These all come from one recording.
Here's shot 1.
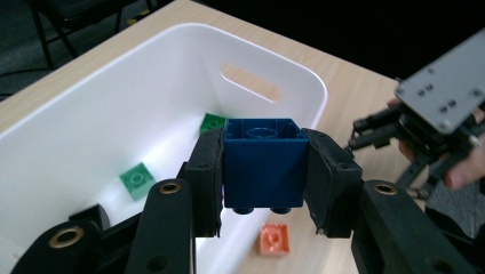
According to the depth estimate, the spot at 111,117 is twenty-five centimetres from the camera.
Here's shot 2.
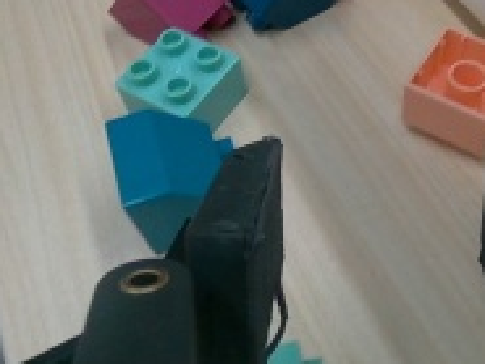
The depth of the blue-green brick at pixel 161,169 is sixteen centimetres.
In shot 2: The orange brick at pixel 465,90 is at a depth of seventeen centimetres.
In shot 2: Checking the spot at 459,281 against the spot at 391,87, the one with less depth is the spot at 459,281.
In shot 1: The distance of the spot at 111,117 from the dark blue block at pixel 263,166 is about twenty-one centimetres.
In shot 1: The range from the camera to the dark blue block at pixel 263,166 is nine centimetres.
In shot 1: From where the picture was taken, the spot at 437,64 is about twenty-one centimetres away.
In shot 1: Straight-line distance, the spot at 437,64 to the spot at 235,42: nineteen centimetres.
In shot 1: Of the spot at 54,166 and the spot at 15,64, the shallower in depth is the spot at 54,166.
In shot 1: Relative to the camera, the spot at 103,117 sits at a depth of twenty-four centimetres.
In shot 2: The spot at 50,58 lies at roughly twenty-four centimetres from the camera.
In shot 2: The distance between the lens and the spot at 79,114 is twenty-two centimetres.
